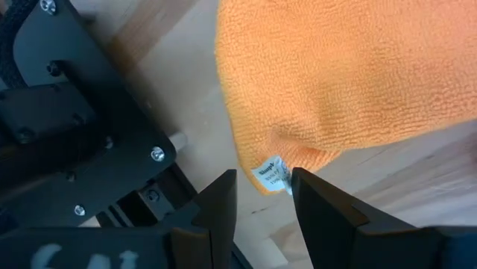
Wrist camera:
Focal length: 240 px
Which vertical line of a 3x3 composition grid lies closer to the orange towel seen at (348, 74): right or left?
right
If I flick the orange towel seen at (348, 74) sideways toward whichever left-or-right border of the image is farthest, does it go right or left?
left
